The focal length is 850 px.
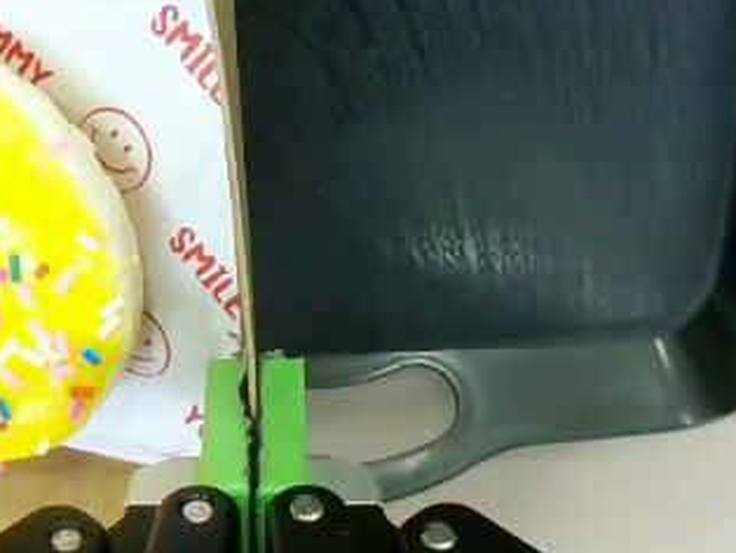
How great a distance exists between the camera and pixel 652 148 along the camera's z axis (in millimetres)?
232

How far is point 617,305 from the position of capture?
0.26 m

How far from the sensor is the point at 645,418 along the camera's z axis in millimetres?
255

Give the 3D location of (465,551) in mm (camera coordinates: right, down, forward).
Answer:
(12, 34, 100)

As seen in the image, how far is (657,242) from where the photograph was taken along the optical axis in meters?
0.25

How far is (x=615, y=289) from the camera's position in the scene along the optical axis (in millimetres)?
255

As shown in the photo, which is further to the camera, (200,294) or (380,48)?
(380,48)

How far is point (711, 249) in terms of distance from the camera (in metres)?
0.25

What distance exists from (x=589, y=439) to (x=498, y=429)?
2.9 centimetres

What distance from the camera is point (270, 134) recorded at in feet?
0.73

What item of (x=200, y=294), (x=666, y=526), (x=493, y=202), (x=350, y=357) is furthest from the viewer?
(x=666, y=526)

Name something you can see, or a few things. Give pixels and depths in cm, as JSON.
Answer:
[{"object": "paper-lined box", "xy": [193, 69], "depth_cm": 13.5}]

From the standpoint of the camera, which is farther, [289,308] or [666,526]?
[666,526]

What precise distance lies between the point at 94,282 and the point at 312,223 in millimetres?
101

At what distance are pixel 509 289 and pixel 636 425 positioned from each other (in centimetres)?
5.9

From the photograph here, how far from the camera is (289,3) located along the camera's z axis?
206mm

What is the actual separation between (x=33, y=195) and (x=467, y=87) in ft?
0.41

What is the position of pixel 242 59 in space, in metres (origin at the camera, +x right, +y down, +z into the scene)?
(-0.032, -0.056, 0.212)
